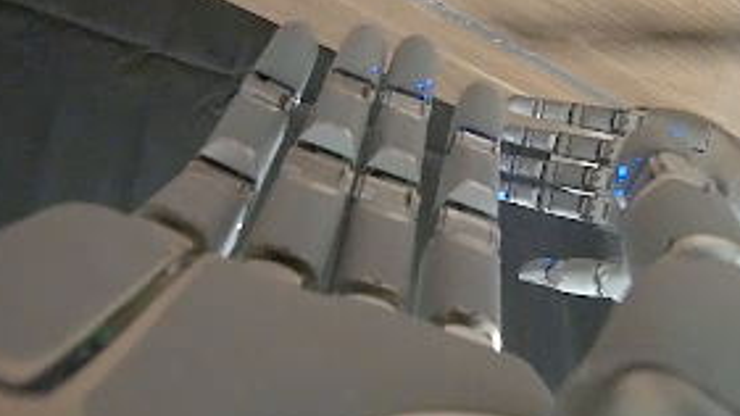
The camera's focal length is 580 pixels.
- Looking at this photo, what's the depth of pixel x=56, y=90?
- 61.9 cm.
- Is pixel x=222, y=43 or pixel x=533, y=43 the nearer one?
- Pixel x=533, y=43.
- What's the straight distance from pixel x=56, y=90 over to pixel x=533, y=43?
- 47.9 cm.
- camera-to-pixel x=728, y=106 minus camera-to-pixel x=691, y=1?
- 14.9 cm.
